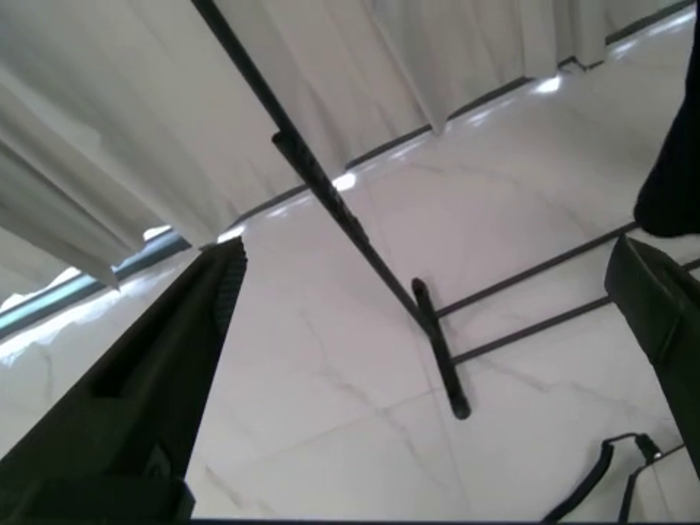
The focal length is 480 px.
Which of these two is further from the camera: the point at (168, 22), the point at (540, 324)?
The point at (168, 22)

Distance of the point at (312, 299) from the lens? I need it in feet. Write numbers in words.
Five feet

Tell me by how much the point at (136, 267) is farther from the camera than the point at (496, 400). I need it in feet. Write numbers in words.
Three feet

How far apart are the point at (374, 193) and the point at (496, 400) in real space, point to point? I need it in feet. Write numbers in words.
Three feet

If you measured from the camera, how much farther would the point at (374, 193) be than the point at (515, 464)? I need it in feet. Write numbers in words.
Two feet

